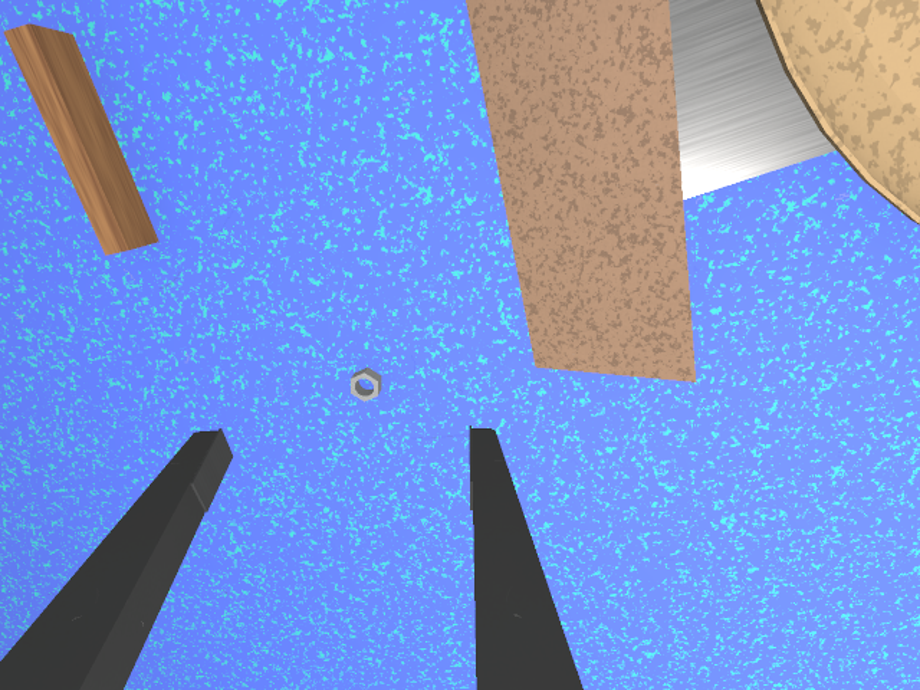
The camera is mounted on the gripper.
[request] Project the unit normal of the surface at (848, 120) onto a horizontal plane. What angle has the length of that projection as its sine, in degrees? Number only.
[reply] 28
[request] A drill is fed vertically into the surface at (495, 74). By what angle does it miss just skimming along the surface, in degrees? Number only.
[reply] 57
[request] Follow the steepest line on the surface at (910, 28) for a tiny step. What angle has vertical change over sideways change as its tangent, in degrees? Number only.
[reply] 0
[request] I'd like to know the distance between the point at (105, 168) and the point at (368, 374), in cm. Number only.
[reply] 9.9
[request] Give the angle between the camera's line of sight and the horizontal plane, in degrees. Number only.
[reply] 68
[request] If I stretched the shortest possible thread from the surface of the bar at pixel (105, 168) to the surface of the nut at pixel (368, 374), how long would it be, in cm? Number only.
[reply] 7.6
